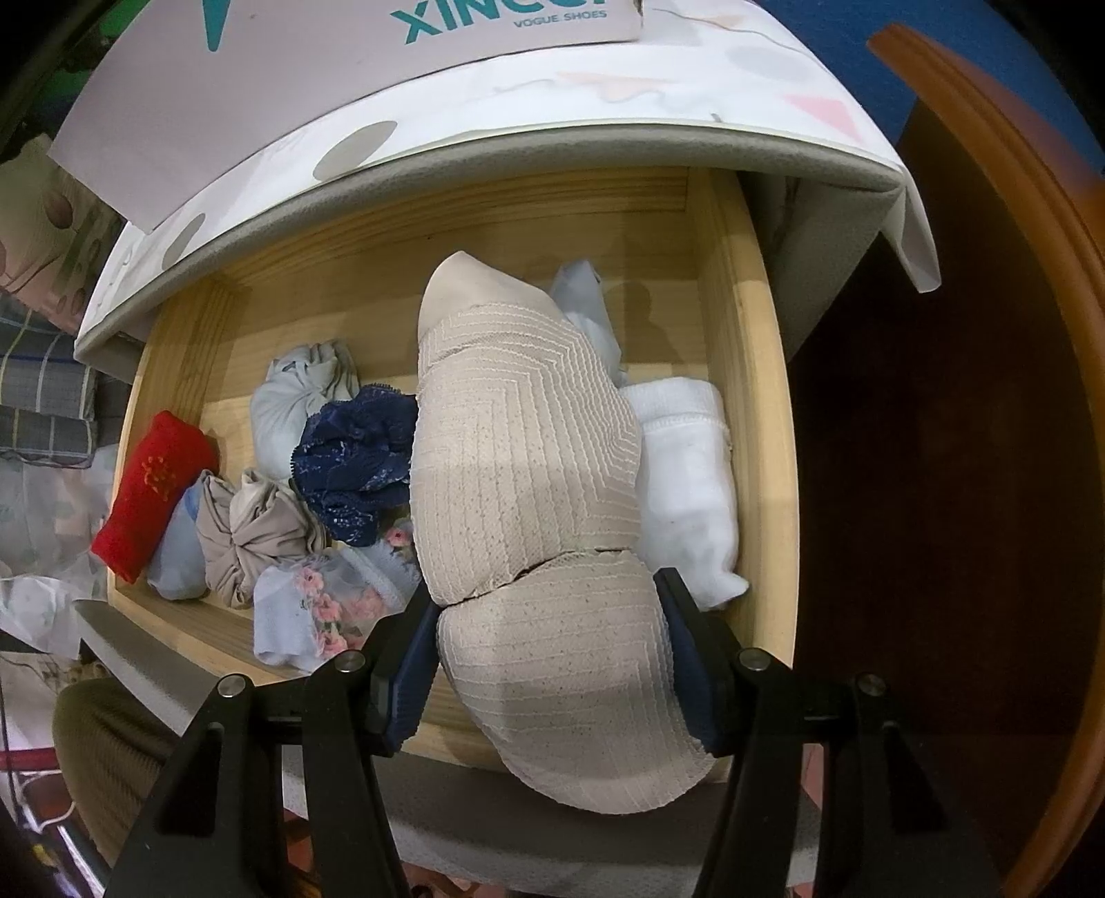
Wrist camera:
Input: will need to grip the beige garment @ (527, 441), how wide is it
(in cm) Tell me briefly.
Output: 5.4 cm, roughly.
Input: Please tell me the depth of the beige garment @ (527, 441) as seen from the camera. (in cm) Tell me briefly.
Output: Roughly 9.9 cm from the viewpoint.
